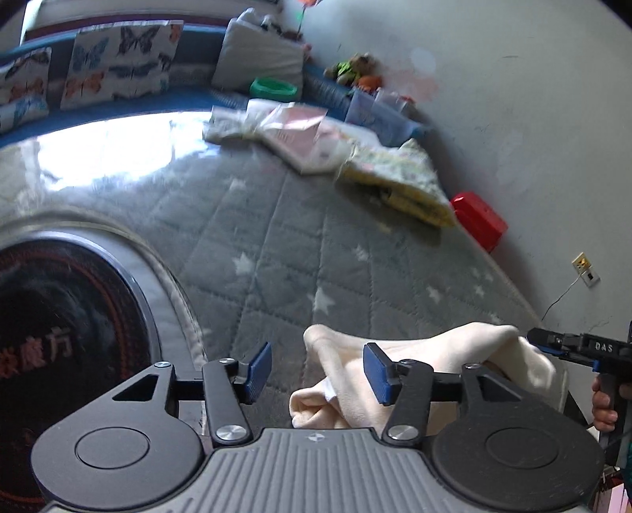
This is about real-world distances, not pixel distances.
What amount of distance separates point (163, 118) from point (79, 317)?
34.0 centimetres

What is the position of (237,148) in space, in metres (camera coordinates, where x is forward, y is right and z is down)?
(0.359, -0.108, -0.174)

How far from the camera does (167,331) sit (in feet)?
0.572

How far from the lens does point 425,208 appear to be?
0.402 meters

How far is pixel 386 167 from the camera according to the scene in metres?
0.437

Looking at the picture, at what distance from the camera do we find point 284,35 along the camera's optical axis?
161.3 centimetres

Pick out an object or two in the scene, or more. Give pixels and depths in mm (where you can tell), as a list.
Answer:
- cream garment [437,366]
- yellow floral blanket [399,181]: 385 mm
- grey star-quilted mat [296,244]: 278 mm

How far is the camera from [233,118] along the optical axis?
1.267 feet

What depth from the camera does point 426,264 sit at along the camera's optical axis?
34.2 cm

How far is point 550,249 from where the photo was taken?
114.0 centimetres

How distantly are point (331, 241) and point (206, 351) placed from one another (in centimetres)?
17.1

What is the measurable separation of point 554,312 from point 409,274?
1.466 metres

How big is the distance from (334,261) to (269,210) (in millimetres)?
86

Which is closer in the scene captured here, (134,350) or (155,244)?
(134,350)

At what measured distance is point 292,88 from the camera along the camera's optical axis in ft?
4.652

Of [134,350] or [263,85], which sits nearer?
[134,350]

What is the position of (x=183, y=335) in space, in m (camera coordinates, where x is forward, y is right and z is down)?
(0.178, -0.089, 0.039)
